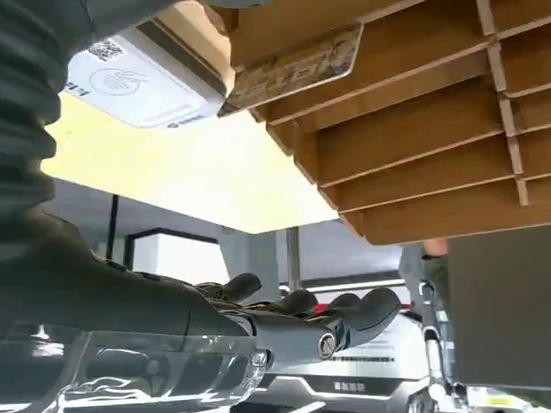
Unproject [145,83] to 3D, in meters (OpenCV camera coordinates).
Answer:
(-0.086, -0.082, 0.255)

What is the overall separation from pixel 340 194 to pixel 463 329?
16.4 centimetres

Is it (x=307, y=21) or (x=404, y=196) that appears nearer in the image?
(x=307, y=21)

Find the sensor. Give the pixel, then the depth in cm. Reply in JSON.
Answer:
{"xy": [126, 82], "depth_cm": 25.3}

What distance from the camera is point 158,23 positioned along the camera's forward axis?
23.8 cm

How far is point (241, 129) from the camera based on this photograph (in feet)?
1.214

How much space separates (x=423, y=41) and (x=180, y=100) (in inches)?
7.16

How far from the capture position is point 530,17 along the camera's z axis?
12.0cm

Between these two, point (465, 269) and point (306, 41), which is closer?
point (306, 41)

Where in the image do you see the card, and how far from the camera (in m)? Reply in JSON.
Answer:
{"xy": [294, 68], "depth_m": 0.135}

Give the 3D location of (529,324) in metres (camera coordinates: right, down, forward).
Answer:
(0.192, 0.090, 0.263)

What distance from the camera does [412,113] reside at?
18.5 centimetres

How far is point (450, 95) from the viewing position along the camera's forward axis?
174mm

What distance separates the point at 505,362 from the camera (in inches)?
10.36

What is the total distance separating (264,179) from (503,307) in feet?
1.026

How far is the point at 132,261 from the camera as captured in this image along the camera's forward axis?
358.7 centimetres

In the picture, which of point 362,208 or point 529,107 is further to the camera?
point 362,208

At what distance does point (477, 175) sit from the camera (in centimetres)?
18.2

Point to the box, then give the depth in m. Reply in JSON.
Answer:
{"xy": [492, 113], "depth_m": 0.160}

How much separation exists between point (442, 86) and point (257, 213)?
49.5 centimetres
